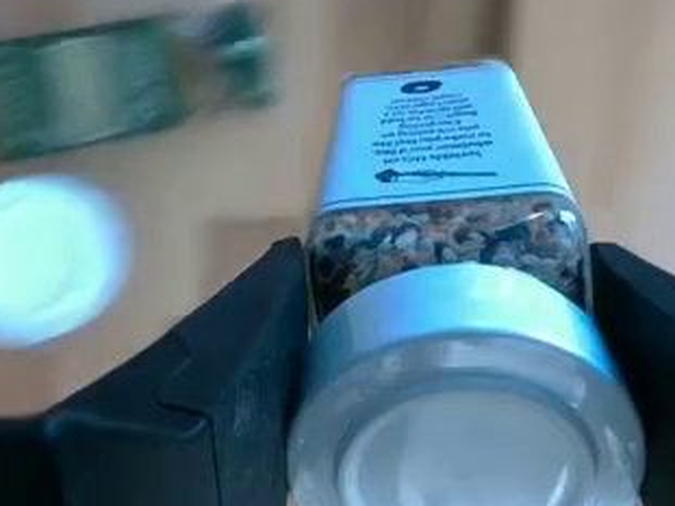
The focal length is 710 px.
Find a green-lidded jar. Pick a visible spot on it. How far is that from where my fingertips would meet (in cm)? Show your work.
Where the fingertips would meet: at (454, 274), depth ≈ 10.9 cm
Green-lidded jar: at (77, 87), depth ≈ 24.5 cm
Ahead = object depth − fingertip depth = 24.5 − 10.9 = 13.6 cm
Right of the fingertips ≈ -11.9 cm
Down from the fingertips ≈ -4.2 cm
Total distance = √(ahead² + right² + down²) = √(13.6² + (-11.9)² + (-4.2)²) = 18.6 cm
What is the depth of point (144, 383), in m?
0.064
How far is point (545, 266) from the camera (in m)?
0.094
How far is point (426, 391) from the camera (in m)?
0.078
